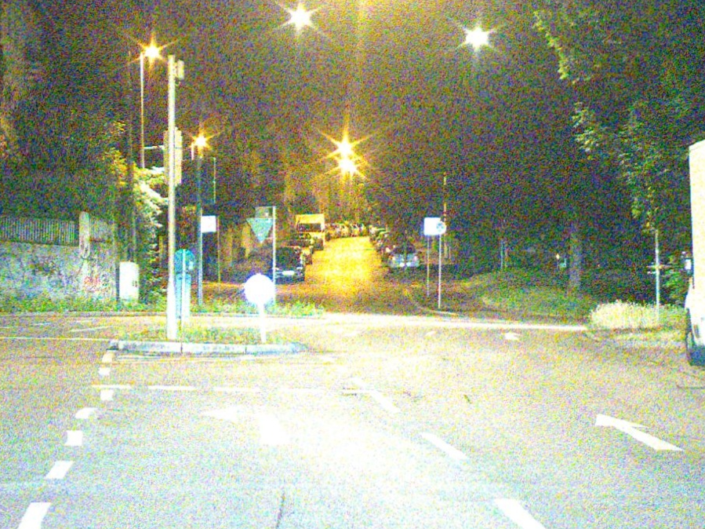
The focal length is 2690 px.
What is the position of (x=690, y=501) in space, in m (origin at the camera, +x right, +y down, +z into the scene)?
(2.14, 1.49, 16.97)

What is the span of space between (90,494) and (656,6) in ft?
92.1

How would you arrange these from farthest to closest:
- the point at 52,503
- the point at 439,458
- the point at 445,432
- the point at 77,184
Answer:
the point at 77,184 → the point at 445,432 → the point at 439,458 → the point at 52,503

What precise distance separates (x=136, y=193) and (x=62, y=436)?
55271 millimetres

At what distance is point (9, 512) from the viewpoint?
15783 millimetres

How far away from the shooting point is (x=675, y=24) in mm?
42508

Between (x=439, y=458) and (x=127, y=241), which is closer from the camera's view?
(x=439, y=458)

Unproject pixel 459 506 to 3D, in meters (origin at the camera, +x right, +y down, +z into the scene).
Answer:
(0.66, 1.48, 16.55)

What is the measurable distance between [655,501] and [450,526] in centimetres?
210

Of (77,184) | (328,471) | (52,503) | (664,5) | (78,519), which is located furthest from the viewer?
(77,184)

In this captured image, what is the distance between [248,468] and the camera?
18780mm

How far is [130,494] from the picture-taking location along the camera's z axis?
16881 millimetres

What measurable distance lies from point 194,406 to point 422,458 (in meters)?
6.31

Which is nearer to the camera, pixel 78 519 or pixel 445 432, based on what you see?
pixel 78 519

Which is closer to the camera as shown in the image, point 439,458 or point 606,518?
point 606,518

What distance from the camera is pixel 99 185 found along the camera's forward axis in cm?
7401

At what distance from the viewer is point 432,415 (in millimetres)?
25378

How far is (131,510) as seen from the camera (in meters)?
15.9

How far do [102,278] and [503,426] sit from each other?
49.7 m

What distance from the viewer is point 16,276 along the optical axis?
70.2 m

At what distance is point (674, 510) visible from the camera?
16499 mm

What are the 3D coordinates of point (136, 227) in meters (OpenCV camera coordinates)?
(-6.18, -1.05, 76.71)

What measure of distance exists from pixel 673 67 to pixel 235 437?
79.9 ft
